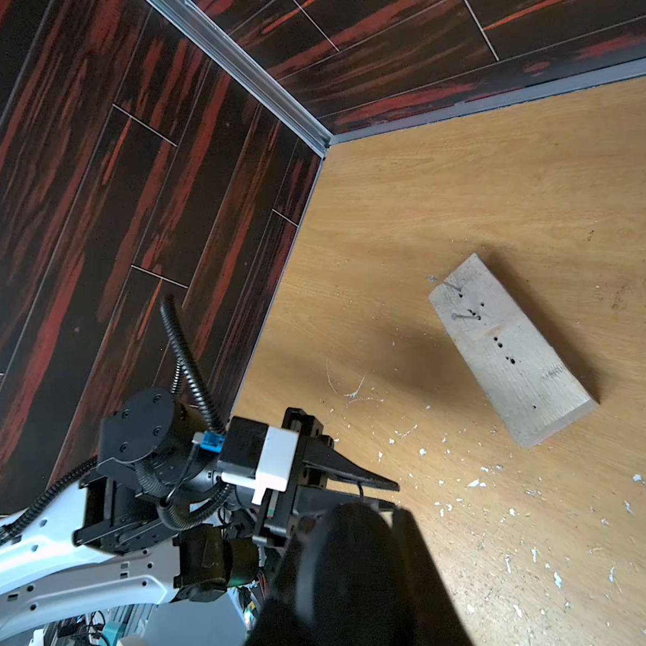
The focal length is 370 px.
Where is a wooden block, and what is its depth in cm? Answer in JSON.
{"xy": [533, 390], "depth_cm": 36.2}
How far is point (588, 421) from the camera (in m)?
0.356
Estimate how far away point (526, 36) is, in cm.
45.7
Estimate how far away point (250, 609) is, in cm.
59.4
